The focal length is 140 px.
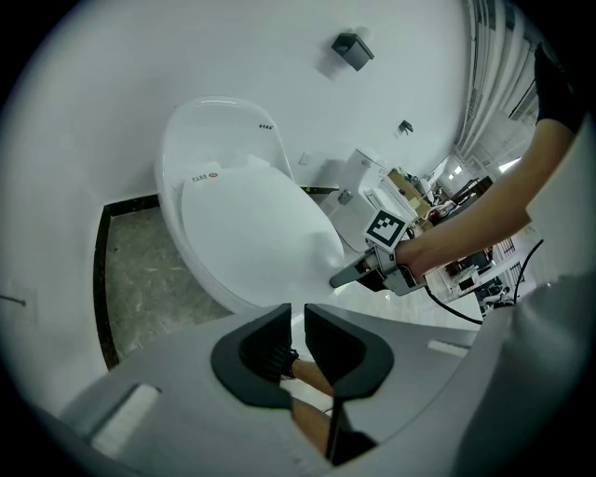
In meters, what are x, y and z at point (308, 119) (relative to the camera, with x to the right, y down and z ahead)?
(0.070, -0.688, 0.685)

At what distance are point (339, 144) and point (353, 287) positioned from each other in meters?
1.100

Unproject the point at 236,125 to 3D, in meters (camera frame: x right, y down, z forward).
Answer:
(-0.177, -0.325, 0.328)

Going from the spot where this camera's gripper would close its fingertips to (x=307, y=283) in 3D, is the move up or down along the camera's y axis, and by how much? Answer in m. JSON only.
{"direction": "down", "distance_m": 0.049}

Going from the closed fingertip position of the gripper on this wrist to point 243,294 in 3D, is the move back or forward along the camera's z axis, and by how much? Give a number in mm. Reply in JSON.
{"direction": "forward", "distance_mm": 122}

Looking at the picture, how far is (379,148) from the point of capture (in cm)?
123.5

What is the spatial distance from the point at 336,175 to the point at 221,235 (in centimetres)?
133.6

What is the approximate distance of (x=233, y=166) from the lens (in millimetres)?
391

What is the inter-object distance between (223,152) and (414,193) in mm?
2320

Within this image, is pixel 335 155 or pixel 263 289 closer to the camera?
pixel 263 289

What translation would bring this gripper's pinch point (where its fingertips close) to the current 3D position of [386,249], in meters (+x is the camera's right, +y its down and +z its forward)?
(0.148, -0.031, 0.111)

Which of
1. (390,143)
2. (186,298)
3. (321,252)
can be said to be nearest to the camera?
(321,252)

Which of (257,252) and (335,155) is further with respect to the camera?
(335,155)

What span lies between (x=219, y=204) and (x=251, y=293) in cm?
20.4

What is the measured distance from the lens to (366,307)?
0.902 meters

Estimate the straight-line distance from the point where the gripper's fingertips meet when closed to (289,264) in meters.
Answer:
0.191

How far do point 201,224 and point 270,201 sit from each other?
0.594ft

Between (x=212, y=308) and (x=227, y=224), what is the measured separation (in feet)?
1.530

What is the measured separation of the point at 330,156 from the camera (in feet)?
3.408

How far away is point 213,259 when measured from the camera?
0.238 meters

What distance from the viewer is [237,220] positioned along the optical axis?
29.4 centimetres

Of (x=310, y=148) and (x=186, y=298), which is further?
(x=310, y=148)

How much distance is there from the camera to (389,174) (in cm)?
187.3

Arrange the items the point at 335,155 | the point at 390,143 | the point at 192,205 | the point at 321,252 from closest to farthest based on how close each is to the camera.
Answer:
the point at 192,205
the point at 321,252
the point at 335,155
the point at 390,143

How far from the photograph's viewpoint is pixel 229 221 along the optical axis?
0.283 meters

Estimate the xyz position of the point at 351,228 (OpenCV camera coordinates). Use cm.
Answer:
(45.5, -6.4, 112.2)

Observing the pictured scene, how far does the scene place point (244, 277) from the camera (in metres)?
0.247
